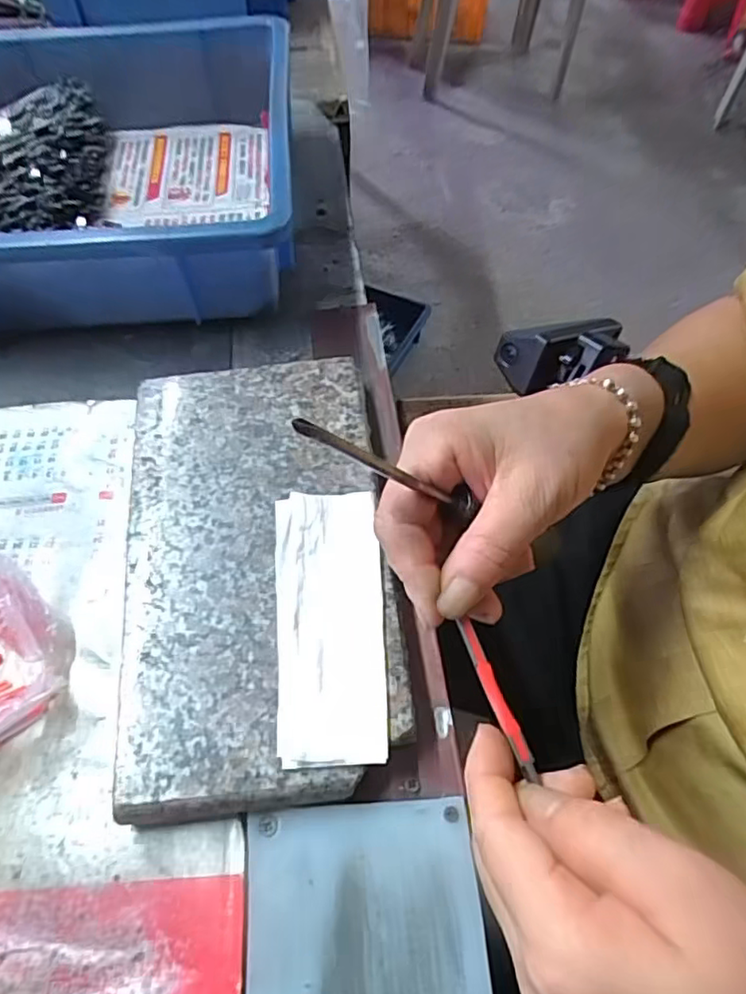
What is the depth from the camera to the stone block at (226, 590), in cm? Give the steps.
Edges: (250, 368), (238, 815)
True span across the line of sight: about 23.7 cm
Apparent span = sqrt((250 - 238)^2 + (815 - 368)^2) = 447 px
Focal length: about 600 px
Depth = focal length * true span / apparent span = 600 * 23.7 / 447 = 31.8 cm
